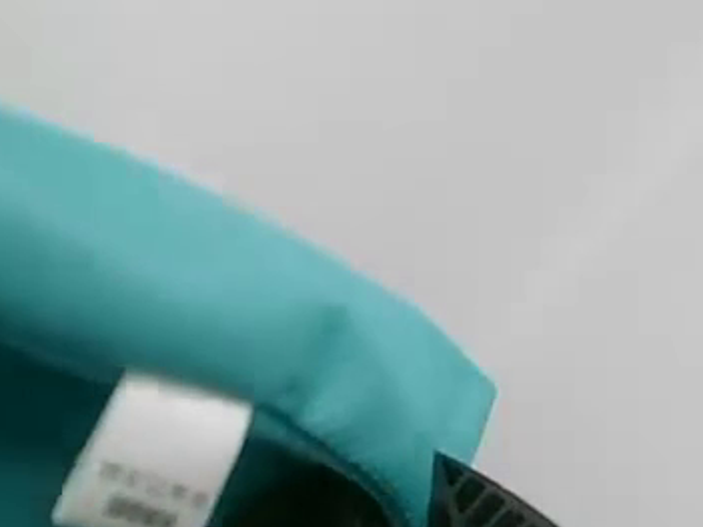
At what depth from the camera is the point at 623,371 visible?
61.6 centimetres

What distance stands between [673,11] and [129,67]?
1.216 ft

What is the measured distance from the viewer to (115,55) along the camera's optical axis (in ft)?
1.802

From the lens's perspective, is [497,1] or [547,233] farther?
[547,233]

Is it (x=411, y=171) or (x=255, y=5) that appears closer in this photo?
(x=255, y=5)

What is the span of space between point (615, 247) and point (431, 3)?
0.215 metres

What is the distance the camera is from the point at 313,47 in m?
0.579

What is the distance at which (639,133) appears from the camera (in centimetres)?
64.2

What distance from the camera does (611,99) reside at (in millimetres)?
663

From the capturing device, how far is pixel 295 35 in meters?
0.571

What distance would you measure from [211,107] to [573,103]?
262 mm

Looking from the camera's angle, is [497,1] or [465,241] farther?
[465,241]

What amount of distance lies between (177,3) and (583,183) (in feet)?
1.030

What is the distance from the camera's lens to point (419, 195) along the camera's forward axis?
67.0 cm

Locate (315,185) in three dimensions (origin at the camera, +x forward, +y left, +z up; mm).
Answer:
(638, 25, 54)

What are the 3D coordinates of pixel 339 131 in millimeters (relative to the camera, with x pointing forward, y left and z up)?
(620, 8, 89)

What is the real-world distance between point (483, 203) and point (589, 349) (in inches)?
5.51

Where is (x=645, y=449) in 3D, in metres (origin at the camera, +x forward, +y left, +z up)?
(0.592, -0.200, -0.127)

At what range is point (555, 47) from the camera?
0.628 m

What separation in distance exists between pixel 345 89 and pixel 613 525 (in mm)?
345

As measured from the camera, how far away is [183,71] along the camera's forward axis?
0.565m
